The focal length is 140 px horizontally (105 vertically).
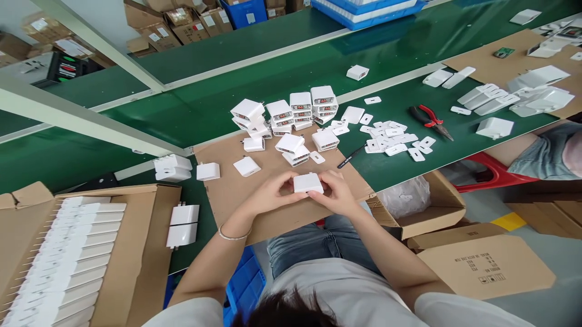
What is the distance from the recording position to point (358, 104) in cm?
45.0

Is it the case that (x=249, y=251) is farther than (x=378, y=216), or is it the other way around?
(x=249, y=251)

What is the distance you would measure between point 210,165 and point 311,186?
286 millimetres

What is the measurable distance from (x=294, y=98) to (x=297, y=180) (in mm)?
255

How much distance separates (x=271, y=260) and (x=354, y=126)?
2.010 feet

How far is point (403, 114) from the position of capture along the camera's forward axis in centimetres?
42.2

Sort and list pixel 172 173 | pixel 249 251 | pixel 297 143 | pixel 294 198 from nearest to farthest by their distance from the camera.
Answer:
pixel 294 198
pixel 297 143
pixel 172 173
pixel 249 251

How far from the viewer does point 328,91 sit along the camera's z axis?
340mm

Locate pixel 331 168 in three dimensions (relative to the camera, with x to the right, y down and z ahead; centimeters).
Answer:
(9.8, 1.2, 37.2)

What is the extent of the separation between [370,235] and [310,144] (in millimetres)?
306

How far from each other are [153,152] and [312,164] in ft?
1.35

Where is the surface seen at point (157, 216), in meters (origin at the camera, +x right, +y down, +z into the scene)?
(-0.292, 0.146, 0.304)

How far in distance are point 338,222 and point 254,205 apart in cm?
33.0

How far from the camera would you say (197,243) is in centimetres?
32.6

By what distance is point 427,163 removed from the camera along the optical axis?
0.36 m

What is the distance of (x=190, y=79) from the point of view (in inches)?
23.09

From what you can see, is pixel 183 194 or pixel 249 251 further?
pixel 249 251

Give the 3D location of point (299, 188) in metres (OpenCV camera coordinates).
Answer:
(0.010, 0.056, 0.258)

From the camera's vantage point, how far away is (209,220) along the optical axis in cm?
34.7

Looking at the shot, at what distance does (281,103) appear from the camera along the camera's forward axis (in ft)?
1.08

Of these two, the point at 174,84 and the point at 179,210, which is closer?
the point at 179,210

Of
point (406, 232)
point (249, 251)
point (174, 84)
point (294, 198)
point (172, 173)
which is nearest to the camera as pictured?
point (294, 198)

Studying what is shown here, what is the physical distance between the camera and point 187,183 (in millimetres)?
403
